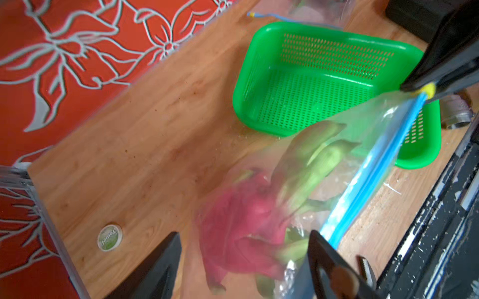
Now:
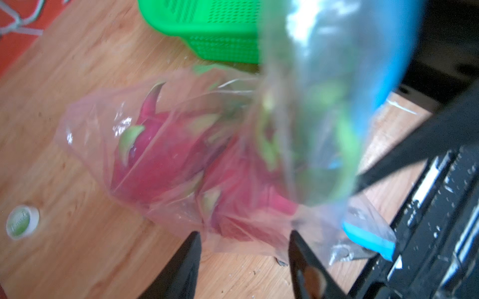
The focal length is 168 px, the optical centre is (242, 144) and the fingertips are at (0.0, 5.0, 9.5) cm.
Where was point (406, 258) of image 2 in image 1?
[393, 296]
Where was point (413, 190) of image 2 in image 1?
[398, 247]
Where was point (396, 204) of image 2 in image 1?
[387, 256]
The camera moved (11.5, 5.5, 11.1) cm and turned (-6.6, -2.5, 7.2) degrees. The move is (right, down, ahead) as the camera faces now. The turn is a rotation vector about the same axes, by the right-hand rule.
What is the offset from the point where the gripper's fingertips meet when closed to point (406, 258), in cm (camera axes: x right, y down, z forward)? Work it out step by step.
In image 1: (393, 296)
Lens distortion: small
Corrected for the turn = (393, 296) rotated by (6.6, 2.5, -7.2) degrees = (409, 250)
Parallax in y = 250 − 258 = -8 px, too small to triangulate
Depth by eye ≈ 20.4 cm
Right of the camera ≈ 19.9 cm
Down from the camera ≈ 13.0 cm
From the fingertips = (right, down, depth) − fingertips = (19.9, 13.0, 20.4) − (0.0, 5.0, 9.5) = (19.9, 8.0, 10.9) cm
If I closed now, would that point be between the fingertips? no
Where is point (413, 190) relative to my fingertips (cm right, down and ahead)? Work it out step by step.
In image 1: (398, 247)
Lens distortion: small, but non-square pixels can throw off triangulation
Depth by eye ≈ 21.8 cm
Right of the camera ≈ 22.3 cm
Down from the camera ≈ 5.6 cm
From the fingertips = (right, down, depth) − fingertips = (22.3, 5.6, 21.8) − (0.0, 5.0, 9.5) = (22.3, 0.6, 12.3) cm
If I closed now, would that point be between the fingertips? no
